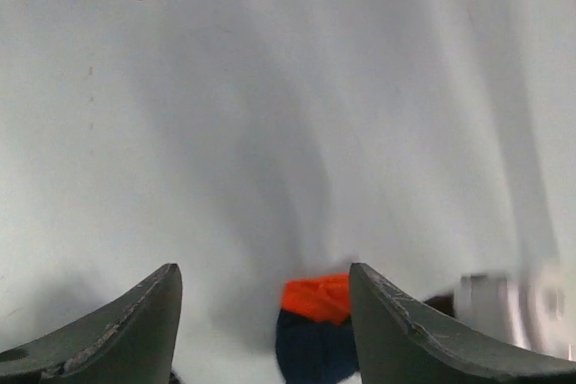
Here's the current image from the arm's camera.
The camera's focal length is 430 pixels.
Operator: Would moving the gripper 0.61 inches in its pointing direction leave it still before the navy cloth at column 315, row 345? Write 1 for yes and 0 for no.
Robot: 1
Operator: Should you shift left or right to be lined up with the navy cloth at column 315, row 345?
Robot: right
